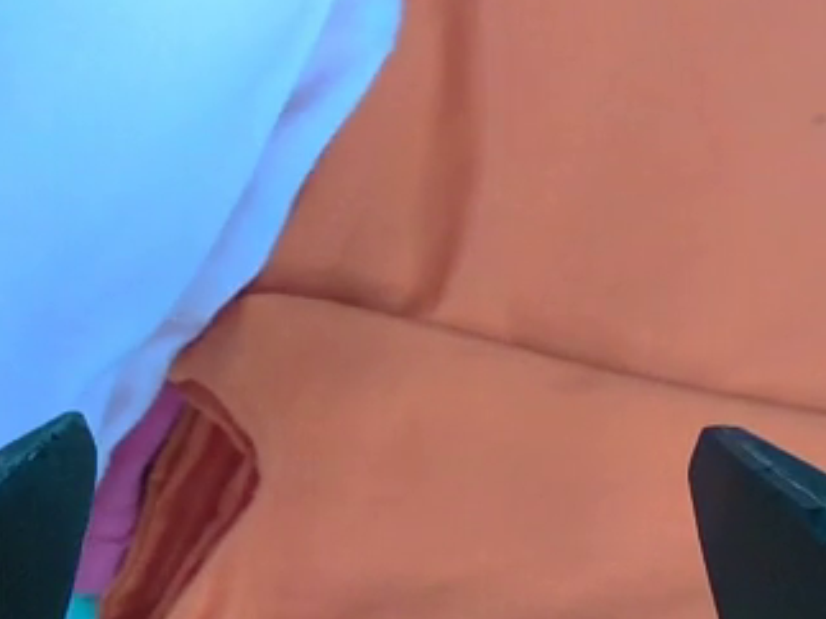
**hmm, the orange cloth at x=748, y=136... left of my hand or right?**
Right.

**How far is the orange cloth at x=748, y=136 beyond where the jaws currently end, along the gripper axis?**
17.8 centimeters.

